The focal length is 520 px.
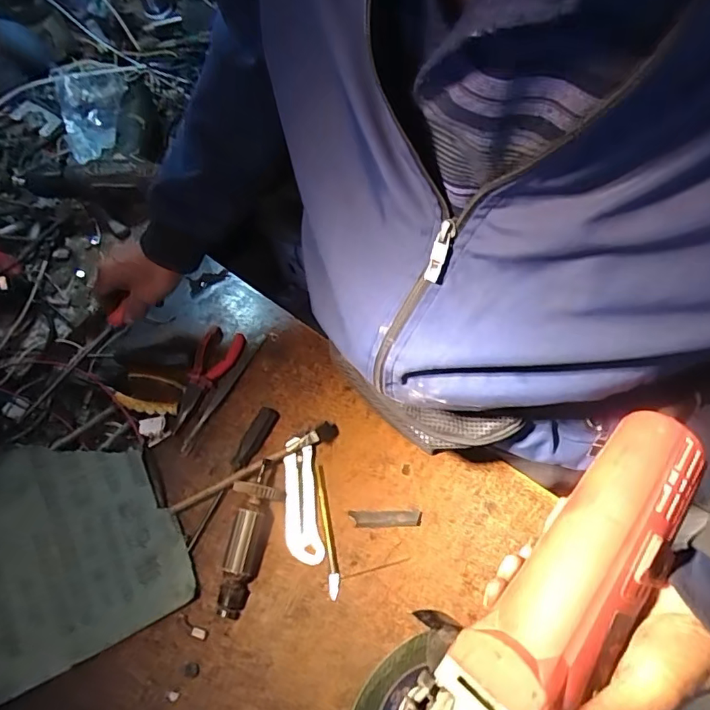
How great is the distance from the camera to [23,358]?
24.56 inches

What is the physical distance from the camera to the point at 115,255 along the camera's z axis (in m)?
0.556

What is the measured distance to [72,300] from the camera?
0.666 metres

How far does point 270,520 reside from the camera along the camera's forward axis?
0.540 m

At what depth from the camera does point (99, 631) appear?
50.0 centimetres

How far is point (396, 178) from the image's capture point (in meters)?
0.291

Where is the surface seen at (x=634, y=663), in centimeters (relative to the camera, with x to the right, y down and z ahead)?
(14.4, 15.9, 26.6)

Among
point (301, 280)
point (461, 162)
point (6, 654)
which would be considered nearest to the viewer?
point (461, 162)

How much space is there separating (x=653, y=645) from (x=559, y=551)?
61 mm

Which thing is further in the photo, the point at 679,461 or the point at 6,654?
the point at 6,654

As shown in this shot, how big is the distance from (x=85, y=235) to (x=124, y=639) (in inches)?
20.43

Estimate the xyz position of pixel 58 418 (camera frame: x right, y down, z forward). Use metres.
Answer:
(-0.347, 0.074, 0.606)

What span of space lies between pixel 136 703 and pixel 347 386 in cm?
37.1

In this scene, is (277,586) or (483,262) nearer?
(483,262)

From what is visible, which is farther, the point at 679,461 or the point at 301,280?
the point at 301,280

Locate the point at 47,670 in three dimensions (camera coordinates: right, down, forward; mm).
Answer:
(-289, 297, 486)

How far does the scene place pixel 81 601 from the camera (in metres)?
0.516

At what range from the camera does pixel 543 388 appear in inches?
12.33

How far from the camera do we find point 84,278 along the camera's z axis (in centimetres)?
68.5

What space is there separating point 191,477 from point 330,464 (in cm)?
15.7

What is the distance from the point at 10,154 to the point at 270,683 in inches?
32.27

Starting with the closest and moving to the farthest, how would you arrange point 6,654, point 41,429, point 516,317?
point 516,317, point 6,654, point 41,429

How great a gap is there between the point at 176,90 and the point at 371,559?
75.0cm
